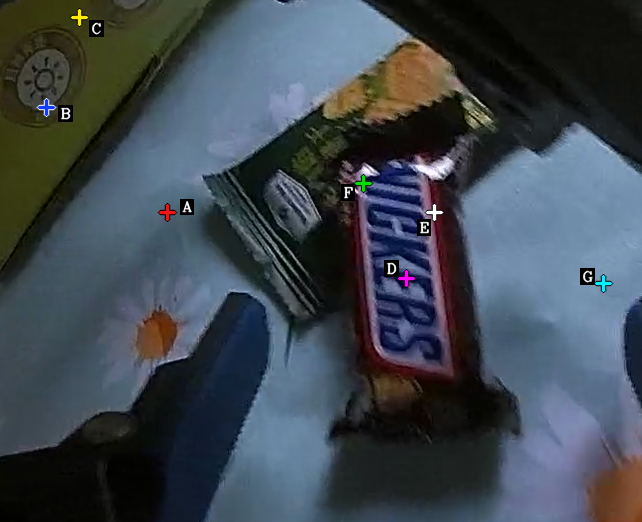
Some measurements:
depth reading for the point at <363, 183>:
13.7 centimeters
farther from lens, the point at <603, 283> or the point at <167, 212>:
the point at <167, 212>
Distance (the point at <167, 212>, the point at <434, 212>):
8.7 centimeters
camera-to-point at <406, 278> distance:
12.6 centimeters
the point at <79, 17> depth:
16.0 centimeters
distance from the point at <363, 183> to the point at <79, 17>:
10.0 centimeters
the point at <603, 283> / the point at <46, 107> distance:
16.2 centimeters
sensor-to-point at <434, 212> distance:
13.1 centimeters
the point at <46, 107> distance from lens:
16.8 centimeters
